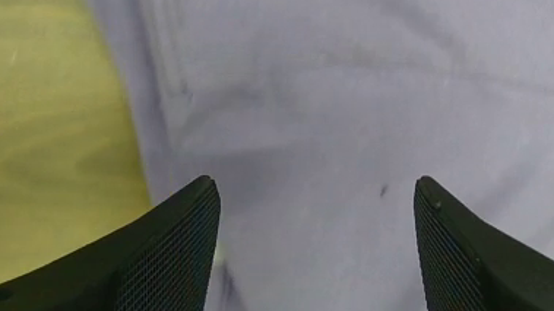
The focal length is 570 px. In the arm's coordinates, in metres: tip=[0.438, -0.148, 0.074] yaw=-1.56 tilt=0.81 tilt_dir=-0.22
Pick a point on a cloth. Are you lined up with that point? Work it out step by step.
Cloth: at (338, 25)
Spot straight below the gripper: (283, 149)
Gap right in the picture ≈ 0.020 m
Gap up in the picture ≈ 0.044 m
Picture right, in the arm's axes = (cos(yaw), sin(yaw)) = (cos(-1.56), sin(-1.56)) = (0.011, -1.000)
Picture up, in the arm's axes = (-sin(yaw), cos(yaw)) = (1.000, 0.011)
Move = gap right × picture right + gap up × picture up = 0.020 × (0.011, -1.000) + 0.044 × (1.000, 0.011) = (0.044, -0.020) m
Goal = tip + move = (0.438, -0.148) + (0.044, -0.020) = (0.482, -0.168) m
Length of the move = √(0.044² + (-0.020)²) = 0.048 m
Lined up (within 0.02 m)? 0.048 ≥ 0.02, so no
